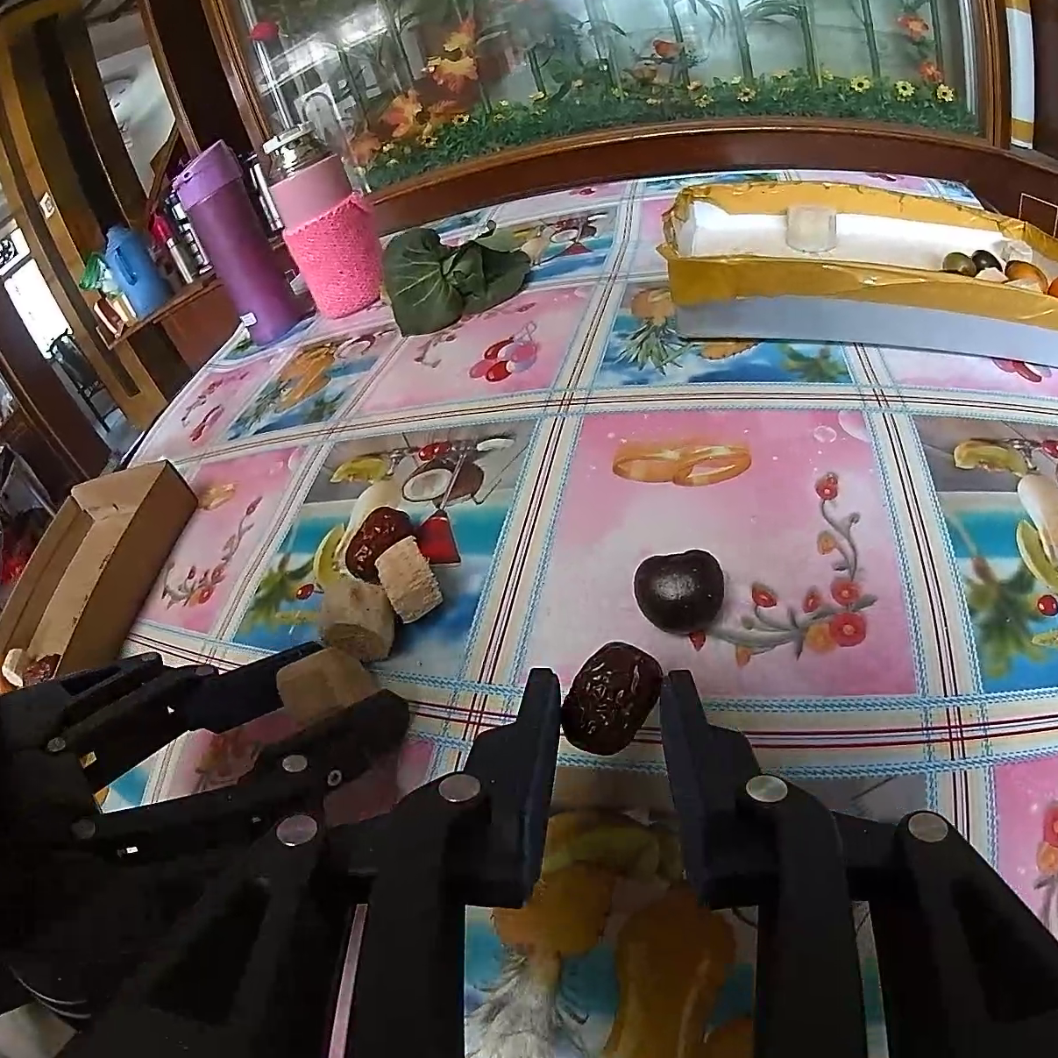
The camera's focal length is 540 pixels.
Hauling the purple flask located at column 209, row 190 over to the dark round fruit located at column 678, row 590, which side of the purple flask located at column 209, row 190 is the trailing side, right or left? left
If you swept your eyes down from the top edge of the picture, which of the pink knit-covered jar located at column 337, row 250 or the dark round fruit located at column 678, row 590 would you come to first? the pink knit-covered jar
To swap the pink knit-covered jar located at column 337, row 250 and the dark round fruit located at column 678, row 590, which way should someone at the camera slide the dark round fruit located at column 678, row 590, left or right? left
With two side-by-side cameras at this spot, which would have the smaller pixel offset between views: the dark round fruit located at column 678, row 590 or the purple flask located at column 209, row 190? the purple flask
If a sensor reports each object's distance from the lens in meters, which reading would be lower, the dark round fruit located at column 678, row 590 or the pink knit-covered jar located at column 337, row 250? the dark round fruit
If this photo were printed on thin paper and viewed from the printed side, on which side would the pink knit-covered jar located at column 337, row 250 be: right or left? left
